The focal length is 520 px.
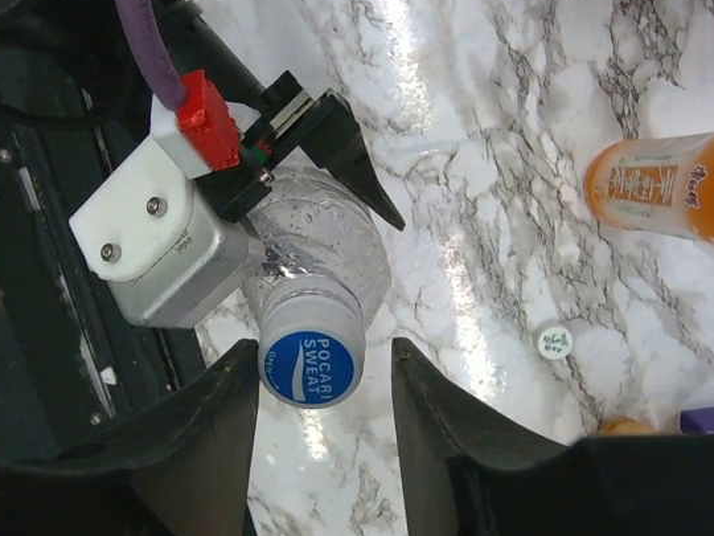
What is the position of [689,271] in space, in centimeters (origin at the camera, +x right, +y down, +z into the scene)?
(26.9, 0.3, 42.2)

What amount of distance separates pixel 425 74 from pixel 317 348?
0.320 m

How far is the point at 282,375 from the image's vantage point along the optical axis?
14.1 centimetres

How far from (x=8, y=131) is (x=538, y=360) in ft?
1.574

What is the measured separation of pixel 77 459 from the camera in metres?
0.065

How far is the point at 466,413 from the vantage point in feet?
0.289

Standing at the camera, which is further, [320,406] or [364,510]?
[364,510]

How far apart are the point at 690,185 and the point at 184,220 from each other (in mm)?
246

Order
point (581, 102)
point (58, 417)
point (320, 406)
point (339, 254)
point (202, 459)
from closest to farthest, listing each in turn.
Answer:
point (202, 459) → point (320, 406) → point (339, 254) → point (581, 102) → point (58, 417)

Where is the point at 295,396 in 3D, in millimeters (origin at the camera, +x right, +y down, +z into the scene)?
(-17, 36, 144)

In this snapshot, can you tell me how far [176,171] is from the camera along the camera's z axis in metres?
0.142

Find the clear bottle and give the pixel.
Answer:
(324,242)

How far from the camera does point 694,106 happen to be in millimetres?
399

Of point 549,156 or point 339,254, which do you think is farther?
point 549,156

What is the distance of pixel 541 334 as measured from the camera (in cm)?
42.5

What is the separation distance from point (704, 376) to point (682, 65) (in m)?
0.252

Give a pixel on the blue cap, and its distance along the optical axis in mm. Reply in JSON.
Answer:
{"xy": [311, 363], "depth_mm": 140}

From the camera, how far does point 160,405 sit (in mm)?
94

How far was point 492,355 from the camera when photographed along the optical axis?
1.444ft

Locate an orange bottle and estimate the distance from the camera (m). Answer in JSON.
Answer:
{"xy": [674, 188], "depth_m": 0.277}
